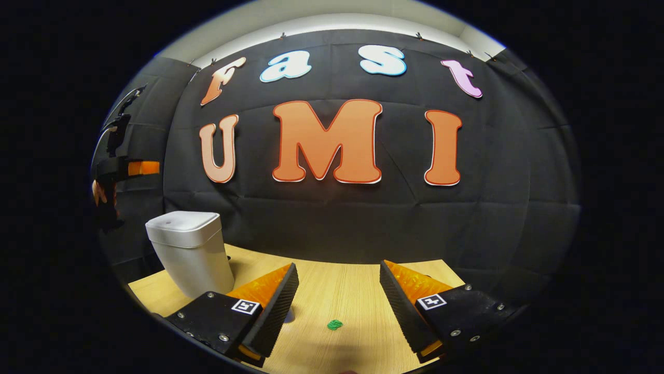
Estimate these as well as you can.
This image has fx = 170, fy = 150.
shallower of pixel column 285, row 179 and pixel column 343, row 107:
pixel column 343, row 107
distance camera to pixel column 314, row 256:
63.1 cm
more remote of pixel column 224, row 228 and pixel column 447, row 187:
pixel column 224, row 228
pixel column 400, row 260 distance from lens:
59.1 cm
